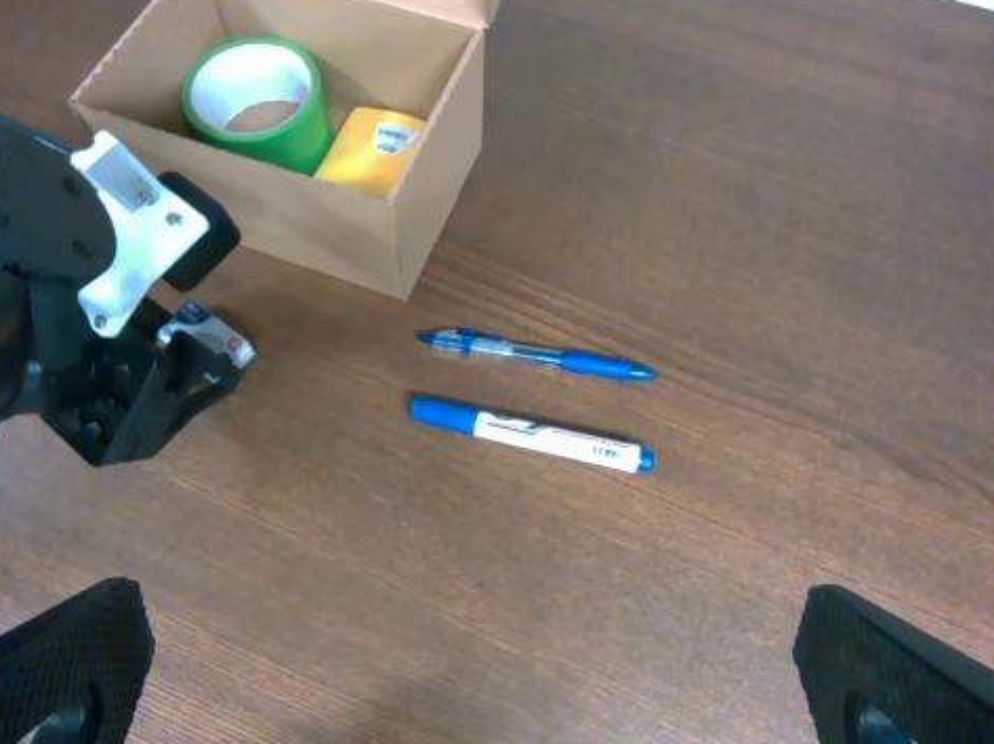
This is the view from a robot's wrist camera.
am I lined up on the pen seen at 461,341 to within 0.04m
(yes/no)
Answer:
no
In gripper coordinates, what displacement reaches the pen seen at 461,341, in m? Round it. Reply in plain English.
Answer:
Using the gripper's own axes, the move from the fingertips to the pen seen at 461,341 is 0.01m to the left, 0.09m down and 0.31m forward.
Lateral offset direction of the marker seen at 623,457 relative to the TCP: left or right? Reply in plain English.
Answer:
To bring the tool in line with the marker seen at 623,457, nudge it right.
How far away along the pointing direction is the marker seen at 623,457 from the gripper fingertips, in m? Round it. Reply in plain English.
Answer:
The remaining forward travel before the fingers are even with the marker seen at 623,457 is 0.25m.
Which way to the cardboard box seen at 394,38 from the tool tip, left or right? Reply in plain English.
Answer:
The side of the gripper that the cardboard box seen at 394,38 is on is the left.
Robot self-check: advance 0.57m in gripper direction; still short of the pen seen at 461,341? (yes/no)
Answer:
no
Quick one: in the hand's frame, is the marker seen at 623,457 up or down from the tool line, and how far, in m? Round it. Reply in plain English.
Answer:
For the arm to point straight at the marker seen at 623,457, its up/down shift in the gripper frame is 0.13m down.
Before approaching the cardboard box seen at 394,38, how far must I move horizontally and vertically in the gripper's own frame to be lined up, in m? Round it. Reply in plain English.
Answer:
The alignment correction needed for the cardboard box seen at 394,38 in gripper coordinates is 0.05m to the left and 0.08m up.
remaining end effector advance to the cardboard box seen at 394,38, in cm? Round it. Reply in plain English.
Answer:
The along-axis distance from the fingertips to the cardboard box seen at 394,38 works out to 40cm.
